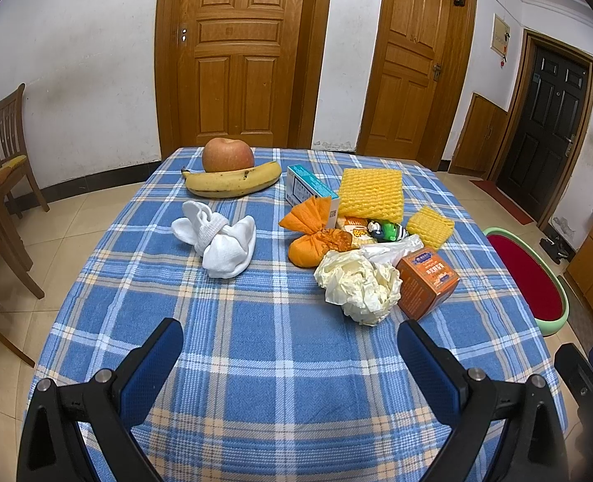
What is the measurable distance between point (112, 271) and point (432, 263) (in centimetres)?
31.5

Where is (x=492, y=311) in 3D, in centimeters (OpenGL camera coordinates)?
(22.7, -8.0, -22.2)

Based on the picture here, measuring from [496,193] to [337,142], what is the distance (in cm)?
192.2

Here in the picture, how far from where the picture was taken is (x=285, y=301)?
0.218 m

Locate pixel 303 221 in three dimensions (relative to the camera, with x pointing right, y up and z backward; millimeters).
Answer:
(6, 19, -248)

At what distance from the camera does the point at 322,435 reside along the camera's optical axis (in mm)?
132

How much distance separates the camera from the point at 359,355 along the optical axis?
18.3 centimetres

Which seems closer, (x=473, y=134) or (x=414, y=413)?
(x=414, y=413)

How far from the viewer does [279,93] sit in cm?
155.3

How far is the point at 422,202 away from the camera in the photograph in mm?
384

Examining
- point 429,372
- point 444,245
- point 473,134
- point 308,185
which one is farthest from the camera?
point 473,134

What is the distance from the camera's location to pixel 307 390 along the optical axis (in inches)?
6.22

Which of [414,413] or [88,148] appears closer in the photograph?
[414,413]

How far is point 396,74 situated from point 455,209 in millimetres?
1863

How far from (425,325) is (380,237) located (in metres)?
0.102

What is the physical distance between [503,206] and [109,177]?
3339 mm

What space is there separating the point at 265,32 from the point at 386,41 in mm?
809

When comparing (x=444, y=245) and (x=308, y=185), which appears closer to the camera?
(x=308, y=185)

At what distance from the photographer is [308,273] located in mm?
244

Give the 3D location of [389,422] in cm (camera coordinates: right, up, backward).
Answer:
(6.7, -12.9, -13.9)

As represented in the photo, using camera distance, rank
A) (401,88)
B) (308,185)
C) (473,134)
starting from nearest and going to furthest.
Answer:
(308,185) → (401,88) → (473,134)

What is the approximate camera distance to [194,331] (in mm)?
183

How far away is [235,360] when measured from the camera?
0.558ft
